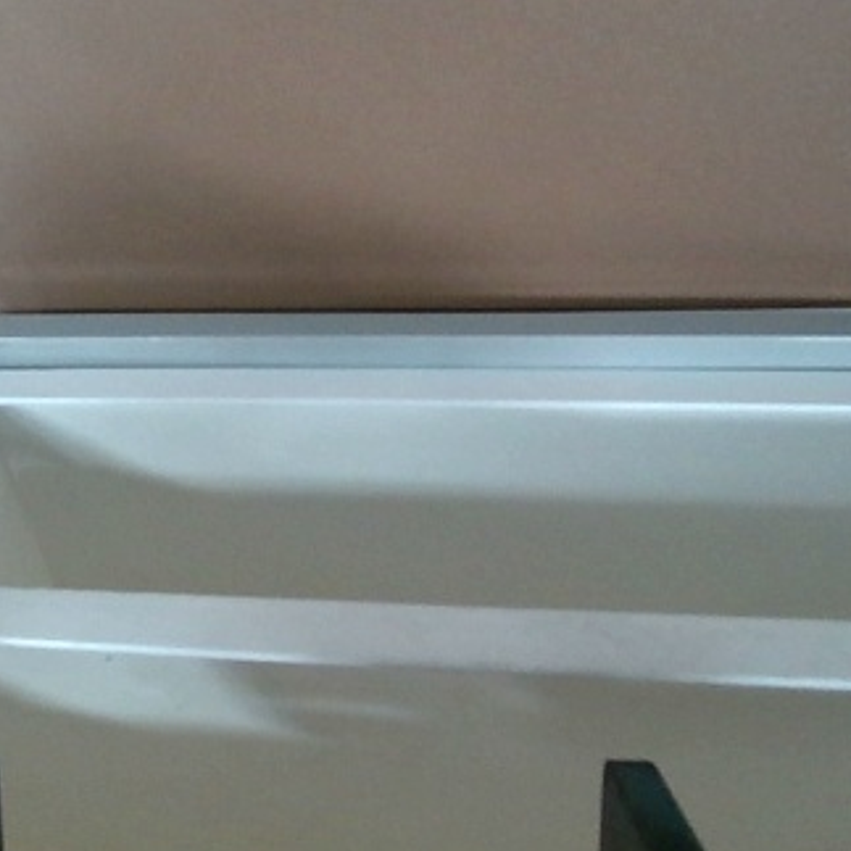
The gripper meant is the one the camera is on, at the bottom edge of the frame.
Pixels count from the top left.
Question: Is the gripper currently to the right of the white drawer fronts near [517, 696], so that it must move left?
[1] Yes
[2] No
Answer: 2

